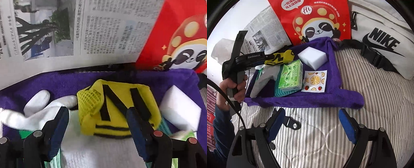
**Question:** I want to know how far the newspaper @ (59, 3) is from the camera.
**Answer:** Around 8.8 cm.

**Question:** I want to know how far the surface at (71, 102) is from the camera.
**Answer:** Around 14.8 cm.

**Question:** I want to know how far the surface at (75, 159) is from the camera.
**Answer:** Around 10.9 cm.

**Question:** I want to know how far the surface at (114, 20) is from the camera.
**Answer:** Around 11.6 cm.

